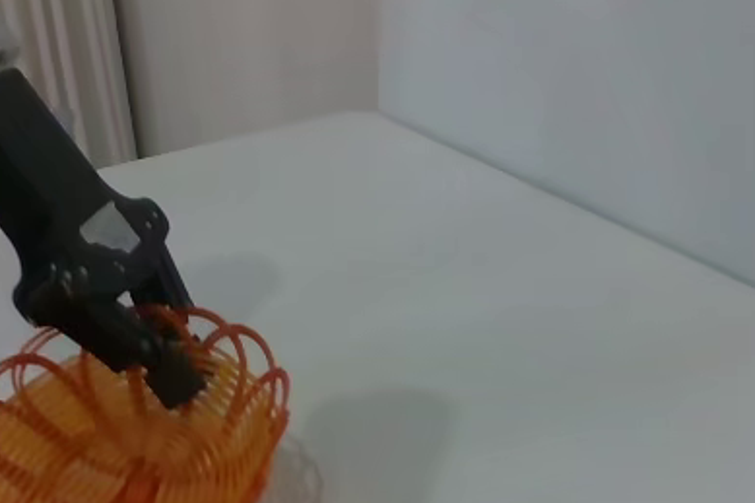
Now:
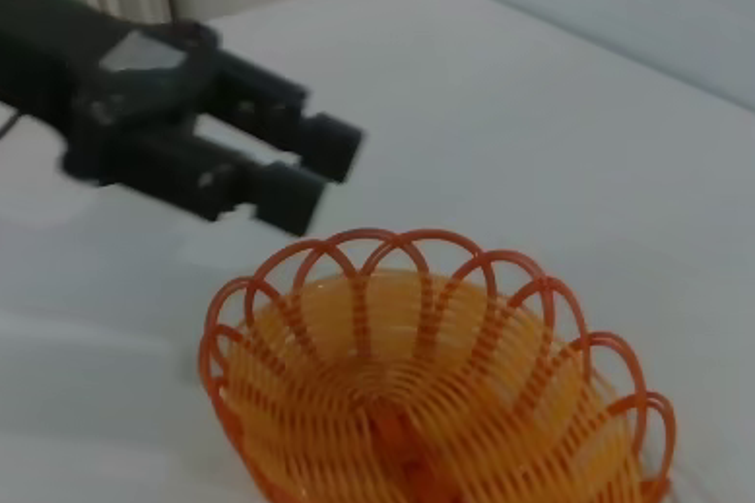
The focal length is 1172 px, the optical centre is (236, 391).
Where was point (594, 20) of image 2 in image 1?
[534, 161]
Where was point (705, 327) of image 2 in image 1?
[636, 445]
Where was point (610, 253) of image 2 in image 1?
[548, 374]
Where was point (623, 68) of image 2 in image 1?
[561, 206]
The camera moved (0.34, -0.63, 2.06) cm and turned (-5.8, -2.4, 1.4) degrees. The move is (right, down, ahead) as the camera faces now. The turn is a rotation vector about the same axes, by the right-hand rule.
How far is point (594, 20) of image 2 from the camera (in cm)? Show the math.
In image 1: (534, 161)
Lens distortion: small
Without the rotation = (534, 161) rotated by (5.8, 2.4, -1.4) degrees = (588, 23)
Shift in x = 588 - 594 = -6 px, too small to triangulate
Depth: about 64.6 cm
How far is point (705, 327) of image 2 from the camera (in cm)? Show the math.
In image 1: (636, 445)
Lens distortion: small
Without the rotation = (636, 445) rotated by (5.8, 2.4, -1.4) degrees = (692, 316)
Shift in x = 692 - 705 = -13 px
Pixels from centre = 692 - 236 = 456 px
Depth = (focal length * move right - pixels from centre * move ahead) / shift = (1172 * 0.34 - 456 * 2.06) / (-13) = (398.48 - 939.36) / (-13) = -540.88 / (-13) = 41.6 cm
